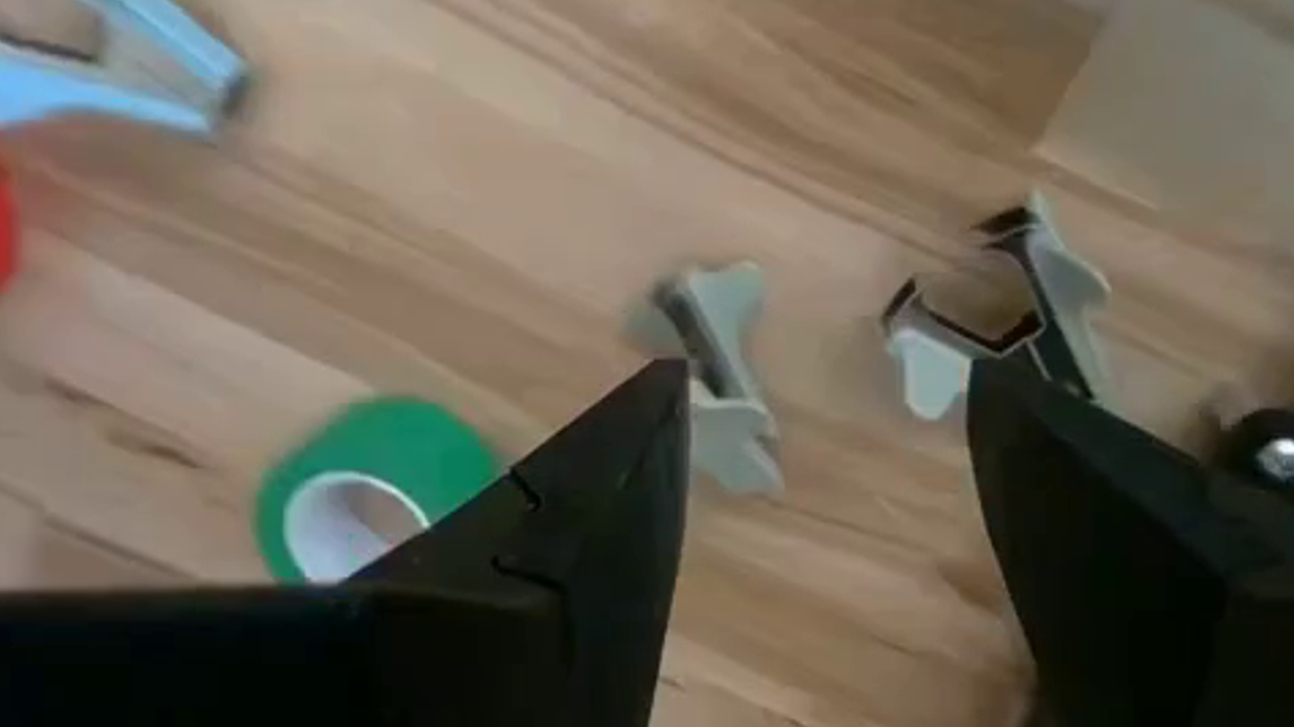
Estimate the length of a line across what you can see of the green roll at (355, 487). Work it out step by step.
True size ≈ 6.3 cm
Opposite edges: (259, 547), (461, 422)
Apparent size = √((461 − 259)² + (547 − 422)²) = 238 px
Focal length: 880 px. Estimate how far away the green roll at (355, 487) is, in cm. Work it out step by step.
Depth = focal length × true size ÷ apparent size = 880 × 6.3 ÷ 238 = 23.3 cm
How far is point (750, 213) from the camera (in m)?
0.220
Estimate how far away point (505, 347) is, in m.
0.240
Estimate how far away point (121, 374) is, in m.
0.256
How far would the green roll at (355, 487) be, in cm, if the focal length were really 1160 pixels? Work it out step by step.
Depth = focal length × true size ÷ apparent size = 1160 × 6.3 ÷ 238 = 30.7 cm
